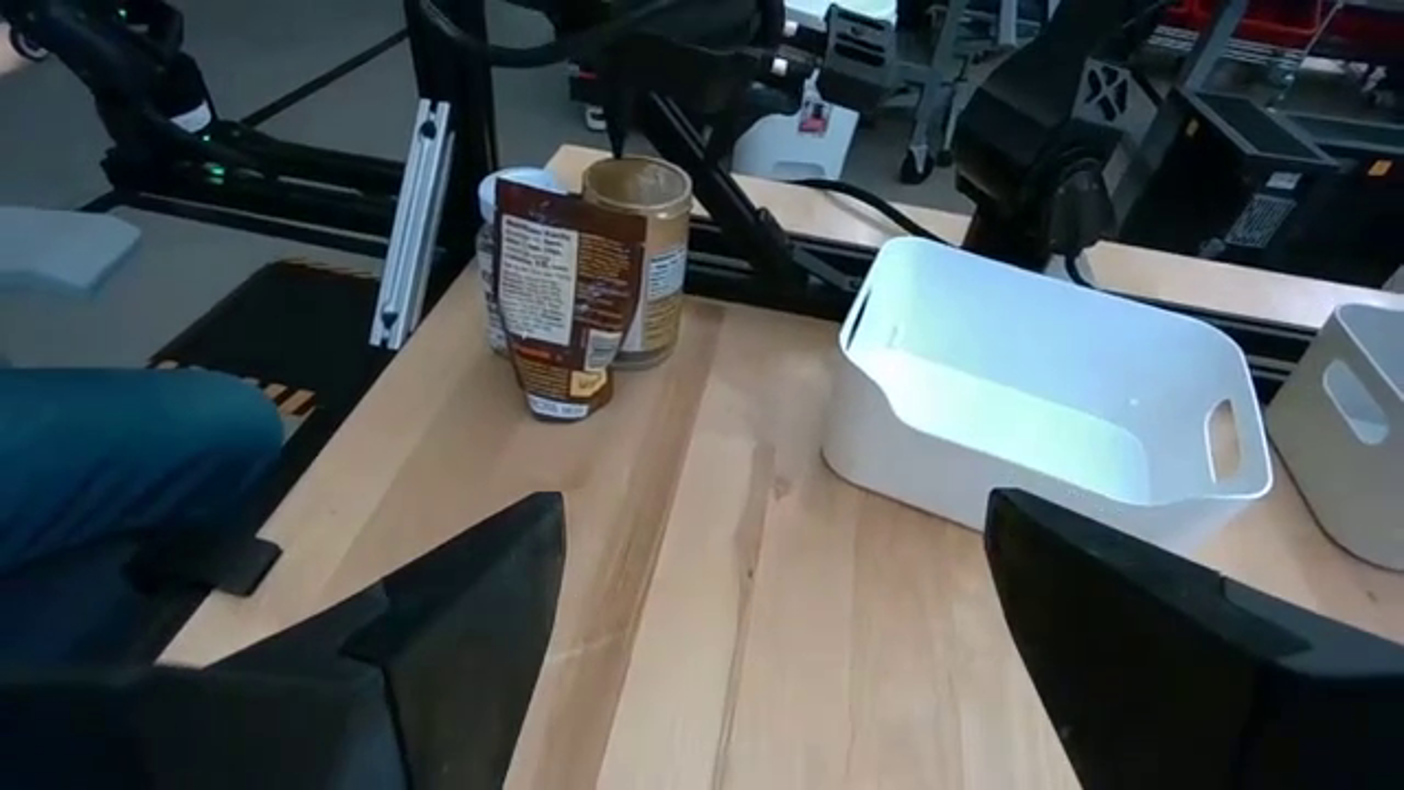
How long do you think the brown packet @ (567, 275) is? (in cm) approx. 12.0cm
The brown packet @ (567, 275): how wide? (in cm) approx. 7.4cm
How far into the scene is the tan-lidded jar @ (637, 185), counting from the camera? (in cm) approx. 37.5cm
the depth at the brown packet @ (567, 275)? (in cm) approx. 35.4cm
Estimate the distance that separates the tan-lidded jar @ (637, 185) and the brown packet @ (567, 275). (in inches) approx. 2.5in
